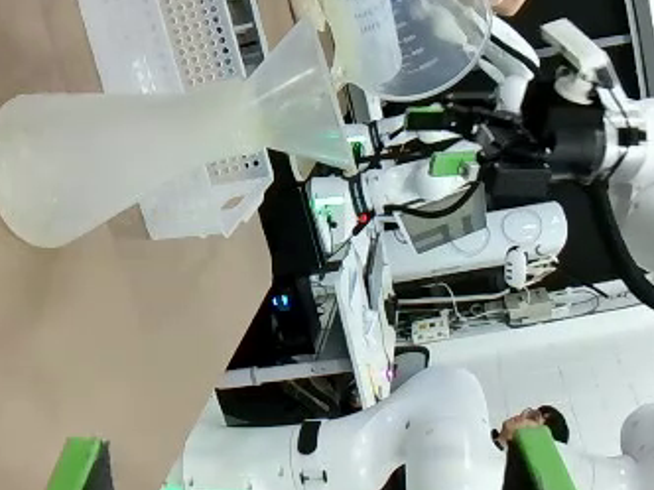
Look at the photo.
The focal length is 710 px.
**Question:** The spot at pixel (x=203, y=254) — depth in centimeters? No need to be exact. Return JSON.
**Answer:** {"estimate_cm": 75}

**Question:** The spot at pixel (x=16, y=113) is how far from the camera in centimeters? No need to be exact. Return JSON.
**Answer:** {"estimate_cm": 42}

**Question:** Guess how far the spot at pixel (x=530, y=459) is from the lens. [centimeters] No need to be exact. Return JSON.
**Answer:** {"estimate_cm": 13}

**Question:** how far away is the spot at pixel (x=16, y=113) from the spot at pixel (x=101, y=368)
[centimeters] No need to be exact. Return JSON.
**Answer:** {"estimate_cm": 20}

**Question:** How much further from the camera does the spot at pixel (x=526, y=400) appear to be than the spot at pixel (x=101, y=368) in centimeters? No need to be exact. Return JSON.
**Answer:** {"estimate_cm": 353}

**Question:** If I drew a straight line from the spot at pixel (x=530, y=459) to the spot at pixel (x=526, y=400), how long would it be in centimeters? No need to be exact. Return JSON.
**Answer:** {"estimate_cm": 416}

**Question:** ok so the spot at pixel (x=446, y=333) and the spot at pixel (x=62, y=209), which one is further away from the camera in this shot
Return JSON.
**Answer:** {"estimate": "spot at pixel (x=446, y=333)"}

